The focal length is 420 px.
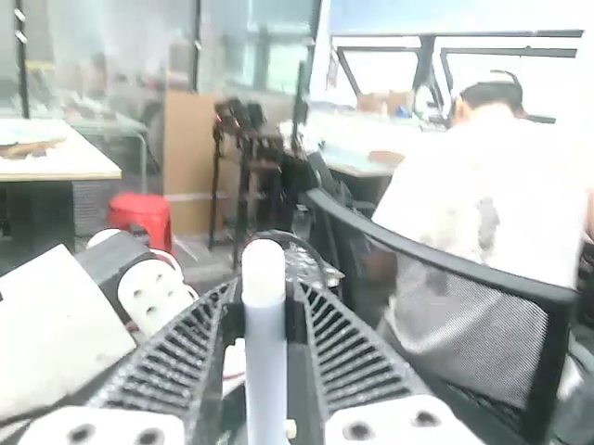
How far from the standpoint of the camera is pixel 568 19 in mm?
1589

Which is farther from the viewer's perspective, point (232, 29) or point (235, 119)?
point (232, 29)

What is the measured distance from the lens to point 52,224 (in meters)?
1.45

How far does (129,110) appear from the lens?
220.4cm

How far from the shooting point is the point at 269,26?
2.50m

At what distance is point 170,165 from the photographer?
2.16 meters

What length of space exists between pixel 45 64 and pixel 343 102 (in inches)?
57.10

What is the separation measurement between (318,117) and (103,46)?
1125 mm

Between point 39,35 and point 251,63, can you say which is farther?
point 251,63

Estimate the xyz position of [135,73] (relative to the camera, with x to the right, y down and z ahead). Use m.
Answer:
(-0.799, -0.734, 2.174)

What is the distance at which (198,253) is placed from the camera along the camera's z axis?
2.14 m

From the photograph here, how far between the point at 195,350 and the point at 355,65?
2.19 m

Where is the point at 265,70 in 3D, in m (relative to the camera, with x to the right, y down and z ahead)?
(-0.156, -0.882, 2.558)

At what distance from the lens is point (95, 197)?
2.04m

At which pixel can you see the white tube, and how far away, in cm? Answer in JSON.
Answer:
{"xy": [264, 343], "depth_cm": 12.4}

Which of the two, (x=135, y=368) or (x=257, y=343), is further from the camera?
(x=257, y=343)

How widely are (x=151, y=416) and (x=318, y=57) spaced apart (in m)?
2.71

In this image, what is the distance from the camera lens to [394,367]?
0.292 ft
